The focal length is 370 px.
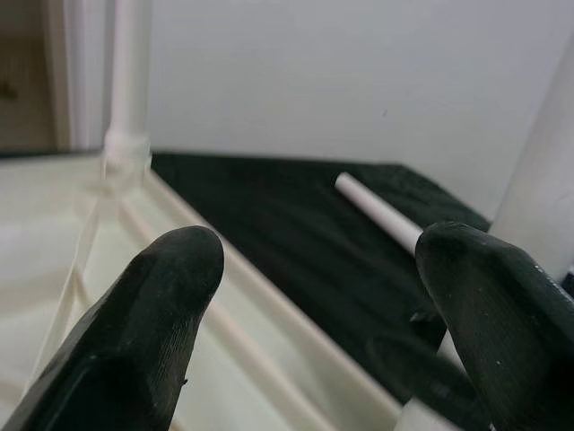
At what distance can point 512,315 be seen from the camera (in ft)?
0.213

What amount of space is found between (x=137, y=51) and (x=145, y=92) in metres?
0.036

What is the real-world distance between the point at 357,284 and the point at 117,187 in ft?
0.808

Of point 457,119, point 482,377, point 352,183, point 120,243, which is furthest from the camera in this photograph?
point 457,119

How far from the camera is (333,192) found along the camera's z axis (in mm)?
529

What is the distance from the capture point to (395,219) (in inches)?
18.91

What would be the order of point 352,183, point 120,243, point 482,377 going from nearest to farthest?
1. point 482,377
2. point 120,243
3. point 352,183

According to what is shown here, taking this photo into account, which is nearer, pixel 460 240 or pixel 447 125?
pixel 460 240

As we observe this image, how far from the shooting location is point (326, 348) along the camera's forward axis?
25.1 cm

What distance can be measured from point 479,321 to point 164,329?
0.061m

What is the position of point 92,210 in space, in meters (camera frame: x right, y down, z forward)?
(-0.165, -0.004, 0.304)

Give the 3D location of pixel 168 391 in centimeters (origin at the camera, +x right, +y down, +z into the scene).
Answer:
(-2.2, 3.1, 6.5)

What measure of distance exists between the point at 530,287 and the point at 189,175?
1.336ft

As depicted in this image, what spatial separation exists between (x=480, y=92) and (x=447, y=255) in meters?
0.806

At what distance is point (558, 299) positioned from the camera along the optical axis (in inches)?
2.44

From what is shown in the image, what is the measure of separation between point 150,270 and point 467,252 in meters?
0.065

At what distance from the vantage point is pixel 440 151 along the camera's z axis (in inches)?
30.80

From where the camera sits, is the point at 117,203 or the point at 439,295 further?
the point at 117,203

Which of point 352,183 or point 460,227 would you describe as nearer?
point 460,227

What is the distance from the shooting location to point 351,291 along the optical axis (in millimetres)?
353

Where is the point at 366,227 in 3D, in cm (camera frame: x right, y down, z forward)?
(9.9, 1.6, 47.1)

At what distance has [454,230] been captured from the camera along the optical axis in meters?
0.090

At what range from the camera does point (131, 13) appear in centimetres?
31.6
